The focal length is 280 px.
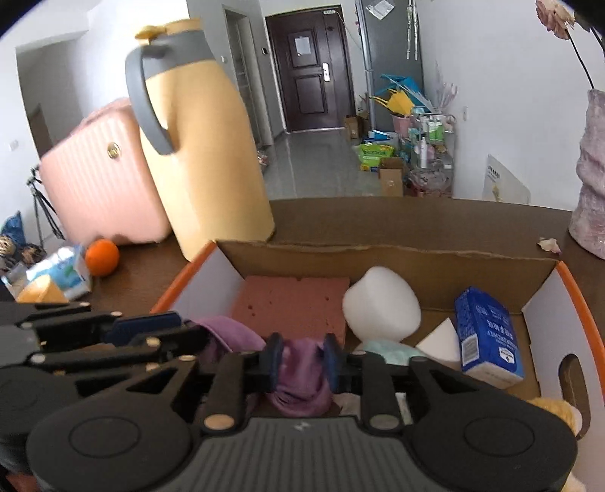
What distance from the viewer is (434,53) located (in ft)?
5.069

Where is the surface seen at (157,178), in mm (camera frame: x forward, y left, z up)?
(293, 176, 112)

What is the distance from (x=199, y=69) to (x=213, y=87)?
1.12 inches

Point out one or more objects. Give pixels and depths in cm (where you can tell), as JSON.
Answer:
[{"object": "purple cloth", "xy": [302, 382]}, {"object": "cardboard box", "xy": [378, 254], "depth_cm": 22.0}, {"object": "pink sponge", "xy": [290, 302], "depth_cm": 23.6}, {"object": "blue tissue pack", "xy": [487, 337], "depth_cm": 16.6}, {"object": "white foam block", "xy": [381, 308], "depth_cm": 19.9}]

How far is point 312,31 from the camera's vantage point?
3.129 metres

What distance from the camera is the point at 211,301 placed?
0.799 feet

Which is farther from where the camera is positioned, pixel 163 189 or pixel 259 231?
pixel 259 231

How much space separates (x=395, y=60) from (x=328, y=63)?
1.927m

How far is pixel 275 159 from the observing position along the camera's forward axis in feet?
10.746

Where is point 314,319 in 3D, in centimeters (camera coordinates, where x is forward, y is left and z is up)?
(22.0, -0.8, -3.7)

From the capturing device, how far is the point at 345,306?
0.710 ft

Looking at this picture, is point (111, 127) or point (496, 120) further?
point (496, 120)

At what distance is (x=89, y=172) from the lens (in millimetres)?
333

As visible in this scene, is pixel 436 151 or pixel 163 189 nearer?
pixel 163 189

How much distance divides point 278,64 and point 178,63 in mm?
4564

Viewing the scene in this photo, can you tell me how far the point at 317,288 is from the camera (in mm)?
243

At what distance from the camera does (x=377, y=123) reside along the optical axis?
251.3cm

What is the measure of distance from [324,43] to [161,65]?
447.3 cm
